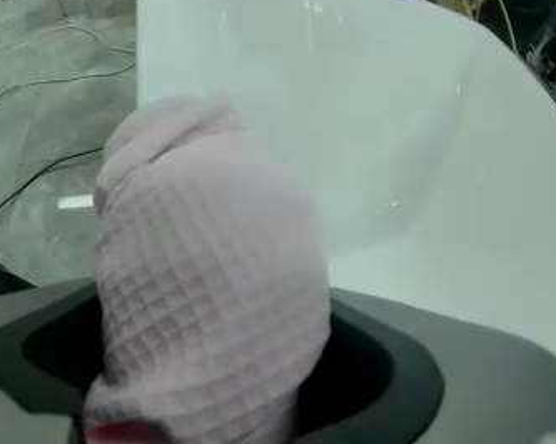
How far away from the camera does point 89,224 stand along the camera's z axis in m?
0.588

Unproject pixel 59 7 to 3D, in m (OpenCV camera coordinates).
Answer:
(-1.231, -1.223, 0.747)

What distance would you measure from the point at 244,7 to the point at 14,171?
2.968 feet

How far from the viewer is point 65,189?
58.7 cm

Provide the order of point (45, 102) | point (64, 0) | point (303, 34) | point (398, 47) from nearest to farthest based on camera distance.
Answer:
point (303, 34) < point (398, 47) < point (45, 102) < point (64, 0)

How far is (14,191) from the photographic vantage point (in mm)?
523

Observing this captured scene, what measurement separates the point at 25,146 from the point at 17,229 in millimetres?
324

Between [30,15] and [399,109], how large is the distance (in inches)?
77.22

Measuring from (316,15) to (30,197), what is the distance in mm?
883

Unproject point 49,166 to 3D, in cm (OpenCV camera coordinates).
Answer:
(-73.0, -14.5, 58.5)

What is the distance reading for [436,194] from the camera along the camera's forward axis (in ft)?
1.831

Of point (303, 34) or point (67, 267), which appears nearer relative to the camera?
point (303, 34)

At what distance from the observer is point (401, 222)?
2.023ft

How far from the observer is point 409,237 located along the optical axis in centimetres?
61.6

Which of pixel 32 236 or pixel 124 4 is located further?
pixel 124 4

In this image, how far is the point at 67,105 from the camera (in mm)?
660

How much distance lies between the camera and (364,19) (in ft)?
0.931

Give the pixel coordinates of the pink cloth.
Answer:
(204, 239)
